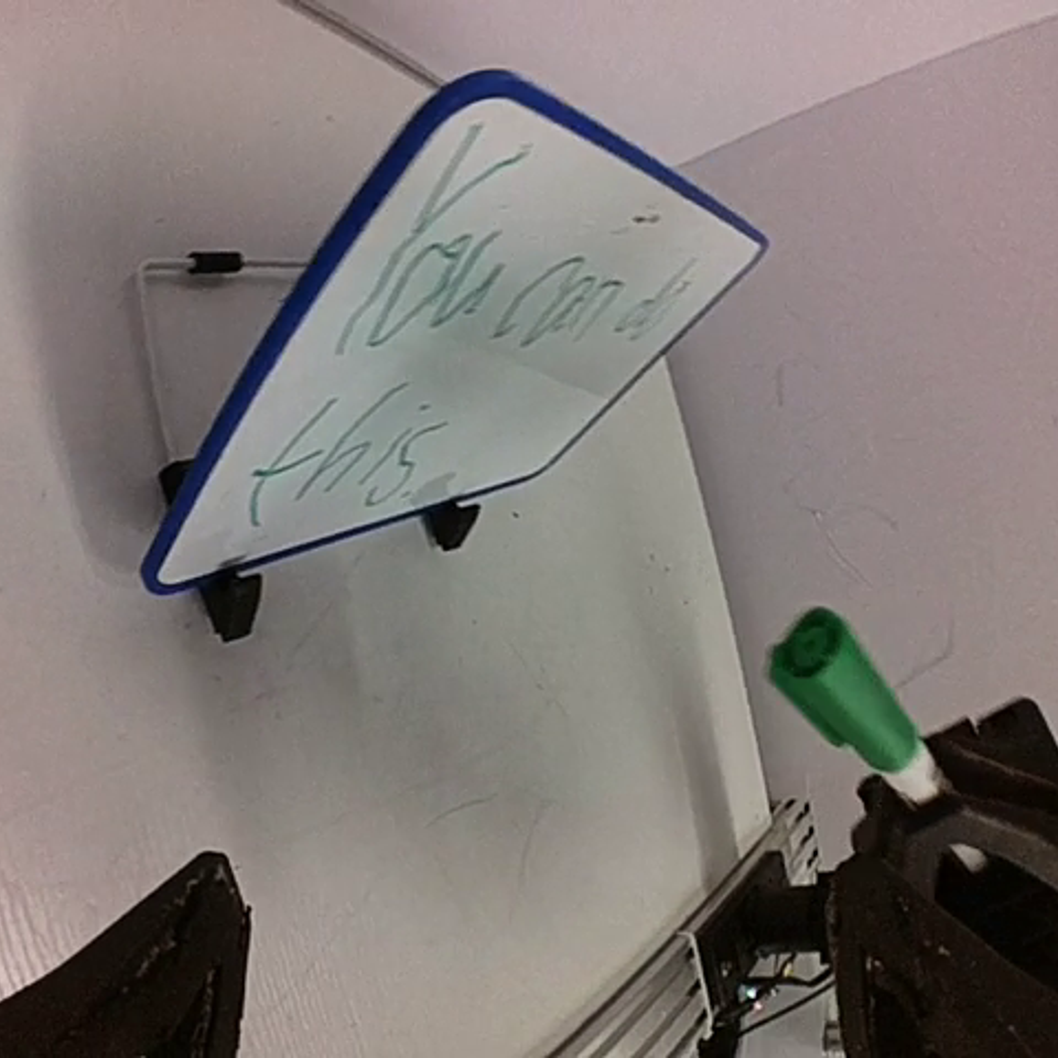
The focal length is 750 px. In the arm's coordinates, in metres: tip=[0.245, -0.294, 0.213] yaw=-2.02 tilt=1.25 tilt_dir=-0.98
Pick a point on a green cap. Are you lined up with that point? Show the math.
Green cap: at (845, 688)
Going straight down, the gripper lands at: (28, 839)
Gap right in the picture ~ 0.014 m
Gap up in the picture ~ 0.026 m
Picture right, in the arm's axes = (cos(yaw), sin(yaw)) = (cos(-2.02), sin(-2.02)) = (-0.434, -0.901)
Picture up, in the arm's axes = (-sin(yaw), cos(yaw)) = (0.901, -0.434)
Move = gap right * picture right + gap up * picture up = 0.014 * (-0.434, -0.901) + 0.026 * (0.901, -0.434) = (0.017, -0.024) m
Goal = tip + move = (0.245, -0.294) + (0.017, -0.024) = (0.262, -0.318) m
Distance to move = sqrt(0.017**2 + (-0.024)**2) = 0.029 m
Lined up (within 0.02 m)? 0.029 >= 0.02, so no
